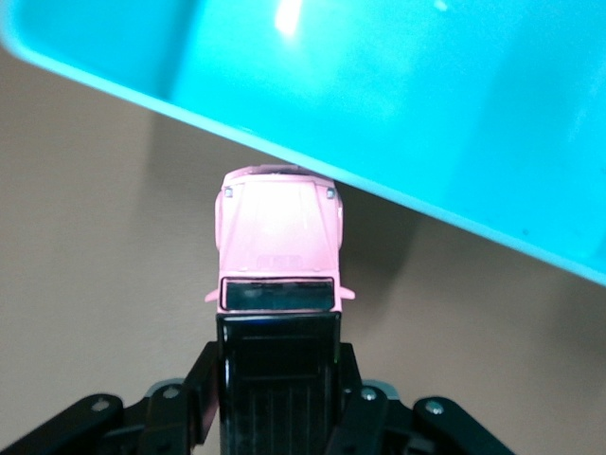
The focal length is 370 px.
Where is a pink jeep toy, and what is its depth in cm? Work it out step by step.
Pixel: (278, 212)
Edge pixels: (216, 238), (341, 238)
Size in the image = 341 − 216 = 125 px
Real size ≈ 5.2 cm
Depth = focal length × real size / size in the image = 370 × 5.2 / 125 = 15.4 cm
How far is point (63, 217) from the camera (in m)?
0.275
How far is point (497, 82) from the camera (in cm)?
23.3
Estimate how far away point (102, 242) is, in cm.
27.4
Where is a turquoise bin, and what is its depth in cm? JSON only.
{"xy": [459, 109], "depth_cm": 23.6}
